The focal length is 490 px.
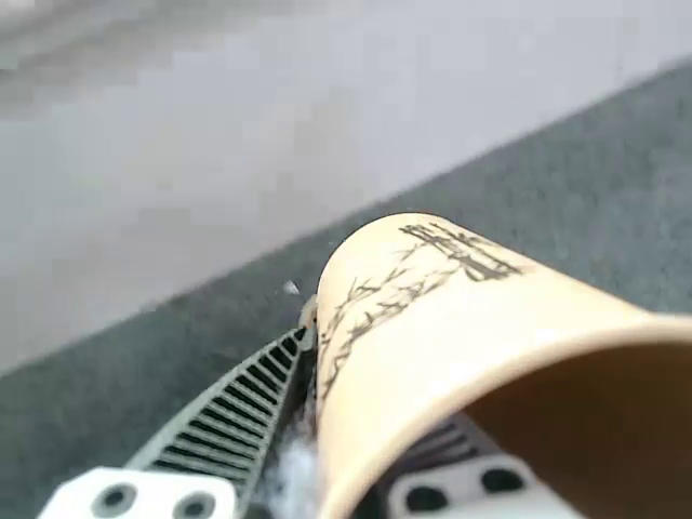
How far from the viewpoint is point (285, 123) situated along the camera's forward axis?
348mm

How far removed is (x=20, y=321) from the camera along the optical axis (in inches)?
15.28

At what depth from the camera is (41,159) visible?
302 mm

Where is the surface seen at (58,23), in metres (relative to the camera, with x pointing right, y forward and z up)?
(-0.140, 0.237, 0.114)

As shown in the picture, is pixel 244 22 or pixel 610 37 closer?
pixel 244 22

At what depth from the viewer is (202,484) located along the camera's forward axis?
0.076m

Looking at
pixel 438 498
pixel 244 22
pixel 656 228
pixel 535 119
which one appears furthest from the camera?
pixel 535 119

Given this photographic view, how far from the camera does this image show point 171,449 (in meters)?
0.088

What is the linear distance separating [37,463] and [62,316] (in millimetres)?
111

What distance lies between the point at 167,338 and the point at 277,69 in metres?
0.232

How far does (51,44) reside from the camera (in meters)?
0.250

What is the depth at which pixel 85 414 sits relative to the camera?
38.0 centimetres

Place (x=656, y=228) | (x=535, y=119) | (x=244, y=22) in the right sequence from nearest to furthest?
(x=244, y=22) → (x=656, y=228) → (x=535, y=119)

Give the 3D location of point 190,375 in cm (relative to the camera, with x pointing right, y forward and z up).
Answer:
(-12.1, 38.1, -9.1)

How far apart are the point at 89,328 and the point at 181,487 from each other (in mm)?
396

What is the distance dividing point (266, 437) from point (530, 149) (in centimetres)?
41.7

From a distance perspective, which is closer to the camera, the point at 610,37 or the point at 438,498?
the point at 438,498

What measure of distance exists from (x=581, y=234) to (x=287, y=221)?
237 mm

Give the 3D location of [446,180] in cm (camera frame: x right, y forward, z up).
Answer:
(9.0, 44.3, 7.1)

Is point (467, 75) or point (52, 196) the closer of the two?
point (52, 196)

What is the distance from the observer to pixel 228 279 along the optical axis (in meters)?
0.427

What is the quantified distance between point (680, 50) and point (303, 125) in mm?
370

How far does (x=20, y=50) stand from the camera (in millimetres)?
243
